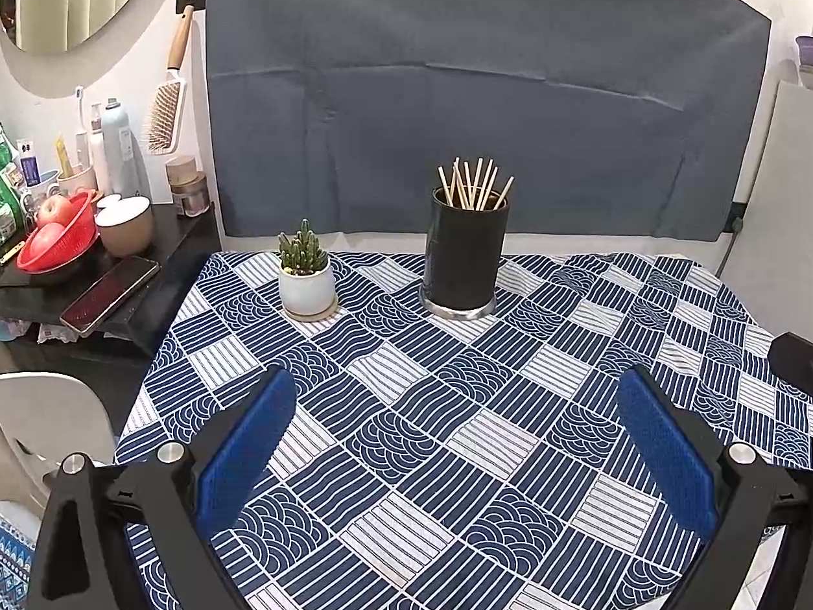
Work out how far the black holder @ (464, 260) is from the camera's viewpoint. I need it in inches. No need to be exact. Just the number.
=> 21
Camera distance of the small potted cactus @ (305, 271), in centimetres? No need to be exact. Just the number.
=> 50
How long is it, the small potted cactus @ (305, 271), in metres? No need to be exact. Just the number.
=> 0.12
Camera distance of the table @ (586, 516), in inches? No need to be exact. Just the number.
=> 12
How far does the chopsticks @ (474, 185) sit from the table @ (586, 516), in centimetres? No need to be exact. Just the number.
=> 45
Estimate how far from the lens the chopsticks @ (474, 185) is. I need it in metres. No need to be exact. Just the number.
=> 0.57
